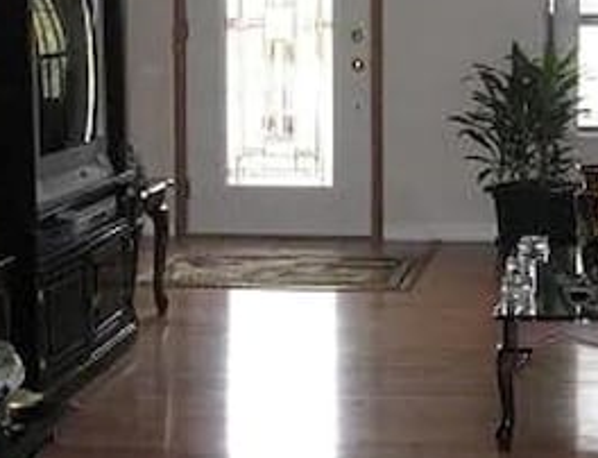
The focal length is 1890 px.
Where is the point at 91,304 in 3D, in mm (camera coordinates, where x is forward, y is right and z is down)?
(6140, -663, 242)

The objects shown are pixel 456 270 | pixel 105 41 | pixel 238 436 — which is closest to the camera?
pixel 238 436

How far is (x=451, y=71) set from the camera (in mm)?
9305

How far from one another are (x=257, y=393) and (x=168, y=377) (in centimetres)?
40

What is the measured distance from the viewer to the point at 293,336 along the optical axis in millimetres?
6902

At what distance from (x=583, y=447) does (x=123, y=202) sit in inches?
81.4

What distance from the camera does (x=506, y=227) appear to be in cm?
856

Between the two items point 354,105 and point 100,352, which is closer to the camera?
point 100,352

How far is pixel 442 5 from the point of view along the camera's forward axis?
928cm

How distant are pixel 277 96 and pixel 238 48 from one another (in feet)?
1.01

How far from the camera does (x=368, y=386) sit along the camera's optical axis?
19.9 feet

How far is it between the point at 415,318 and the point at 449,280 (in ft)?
3.08

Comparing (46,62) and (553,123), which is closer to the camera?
(46,62)

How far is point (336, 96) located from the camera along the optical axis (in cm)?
944

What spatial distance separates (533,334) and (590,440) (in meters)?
0.36

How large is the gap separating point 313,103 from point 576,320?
15.1ft

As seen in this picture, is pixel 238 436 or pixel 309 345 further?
pixel 309 345

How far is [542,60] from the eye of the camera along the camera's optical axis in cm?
885

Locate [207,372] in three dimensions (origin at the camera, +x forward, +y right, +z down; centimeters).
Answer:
(630, -30, 47)

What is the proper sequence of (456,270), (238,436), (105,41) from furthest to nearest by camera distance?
1. (456,270)
2. (105,41)
3. (238,436)

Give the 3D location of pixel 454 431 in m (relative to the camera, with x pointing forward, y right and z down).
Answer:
(5.45, 0.45, 0.58)

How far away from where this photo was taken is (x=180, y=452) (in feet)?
17.4

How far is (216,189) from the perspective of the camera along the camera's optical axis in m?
9.56
